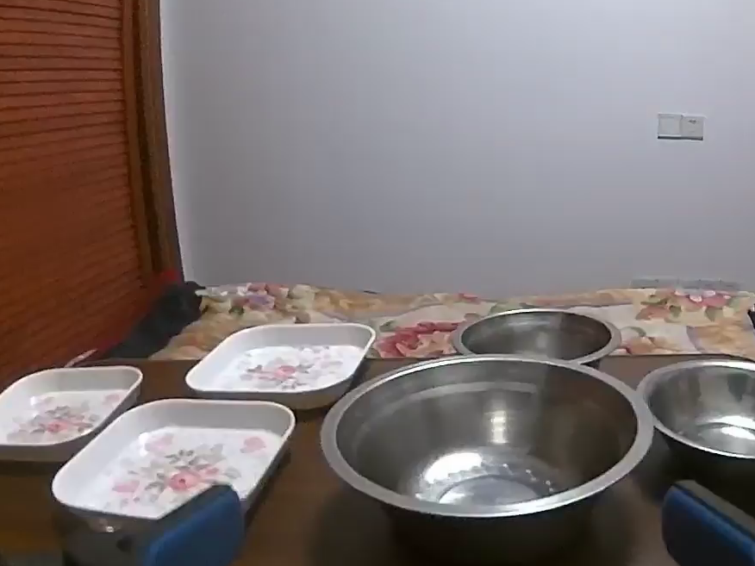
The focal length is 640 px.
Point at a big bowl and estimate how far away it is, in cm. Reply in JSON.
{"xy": [486, 434], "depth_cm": 38.9}
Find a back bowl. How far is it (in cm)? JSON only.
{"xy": [536, 335], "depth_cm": 51.5}
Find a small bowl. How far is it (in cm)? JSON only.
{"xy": [739, 413], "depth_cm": 40.3}
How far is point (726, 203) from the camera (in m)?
2.064
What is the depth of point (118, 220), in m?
1.260
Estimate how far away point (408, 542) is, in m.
0.300
